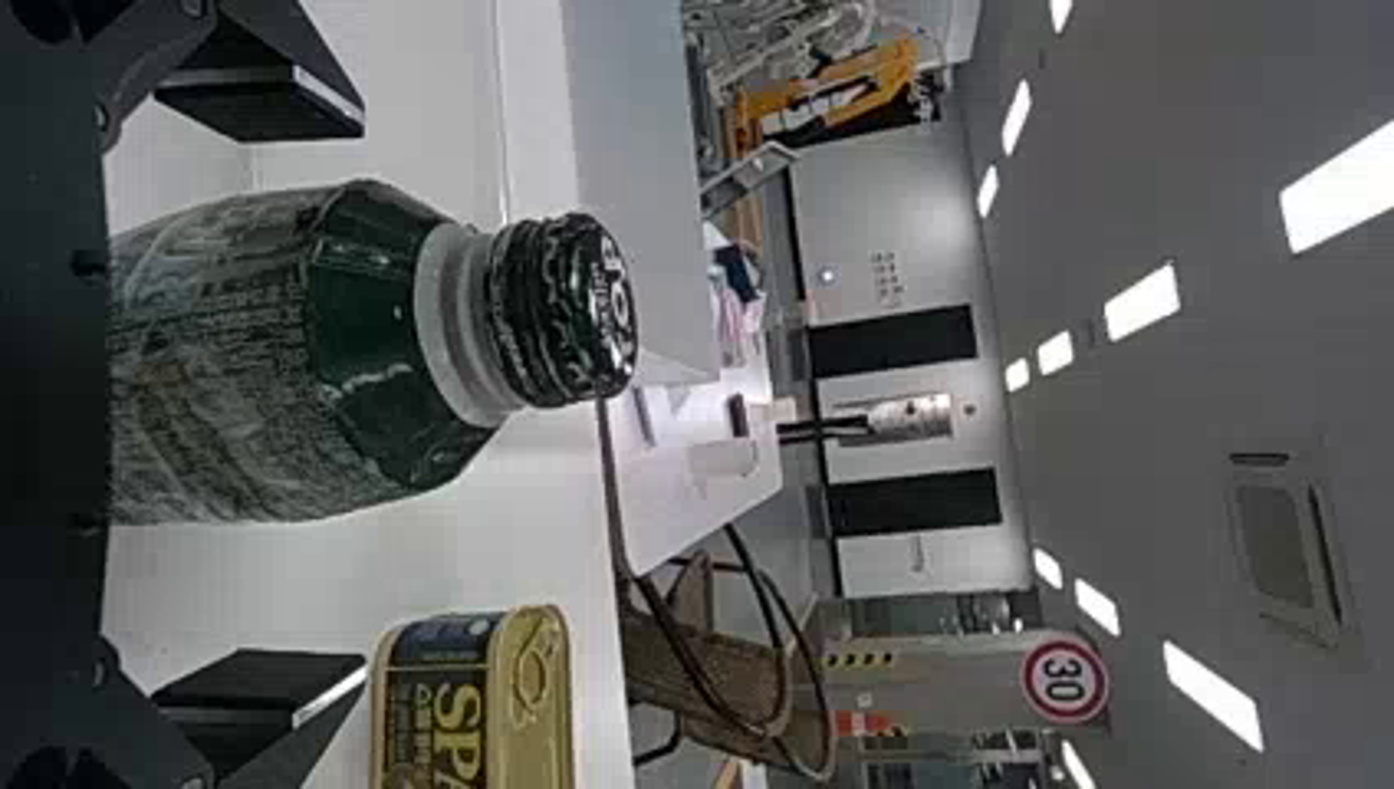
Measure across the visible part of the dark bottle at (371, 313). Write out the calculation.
Physical span ~ 6.6 cm
Edge pixels: (369, 182), (376, 501)
Apparent span = sqrt((376 - 369)**2 + (501 - 182)**2) = 319 px
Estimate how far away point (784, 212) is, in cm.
972.9
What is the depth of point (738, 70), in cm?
524.3
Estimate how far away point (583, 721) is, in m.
0.409
